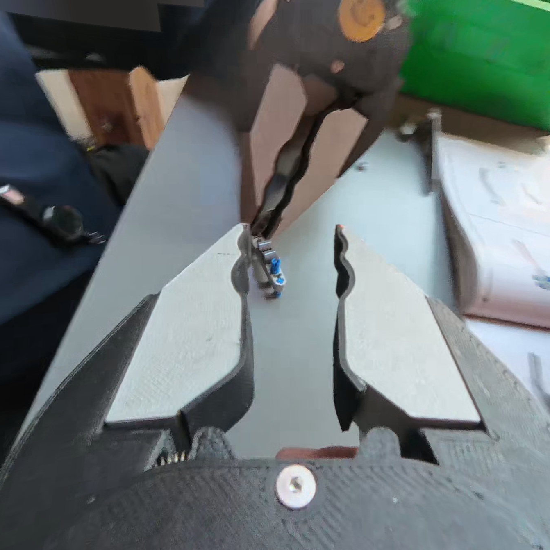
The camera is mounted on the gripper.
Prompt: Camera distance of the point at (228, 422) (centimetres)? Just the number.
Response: 7.7

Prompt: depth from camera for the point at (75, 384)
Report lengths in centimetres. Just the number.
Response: 7.3

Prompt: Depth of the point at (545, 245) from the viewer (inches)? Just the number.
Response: 9.4

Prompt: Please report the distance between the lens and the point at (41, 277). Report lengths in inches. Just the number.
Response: 10.2

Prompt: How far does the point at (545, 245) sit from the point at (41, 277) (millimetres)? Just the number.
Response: 381

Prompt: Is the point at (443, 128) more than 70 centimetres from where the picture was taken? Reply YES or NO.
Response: NO

